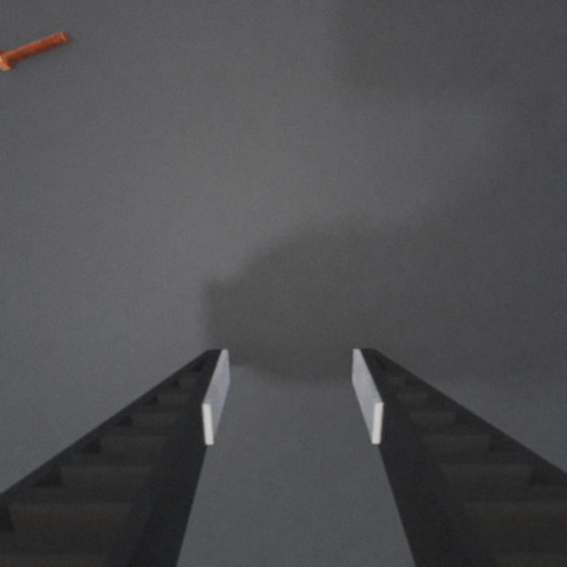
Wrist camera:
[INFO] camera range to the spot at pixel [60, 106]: 4.6 inches
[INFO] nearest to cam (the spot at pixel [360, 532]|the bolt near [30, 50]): the bolt near [30, 50]
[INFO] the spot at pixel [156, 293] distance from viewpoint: 5.2 inches
